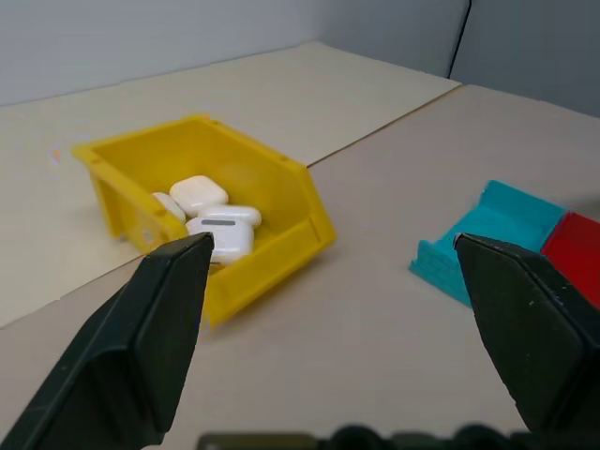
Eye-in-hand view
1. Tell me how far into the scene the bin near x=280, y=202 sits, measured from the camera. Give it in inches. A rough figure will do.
It's about 11 in away.
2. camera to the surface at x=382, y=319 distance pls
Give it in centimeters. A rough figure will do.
Estimated at 26 cm.
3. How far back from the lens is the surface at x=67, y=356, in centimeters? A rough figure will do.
Roughly 6 cm.
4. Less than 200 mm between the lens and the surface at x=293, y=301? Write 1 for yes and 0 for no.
0
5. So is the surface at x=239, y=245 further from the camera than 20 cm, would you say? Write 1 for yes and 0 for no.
1
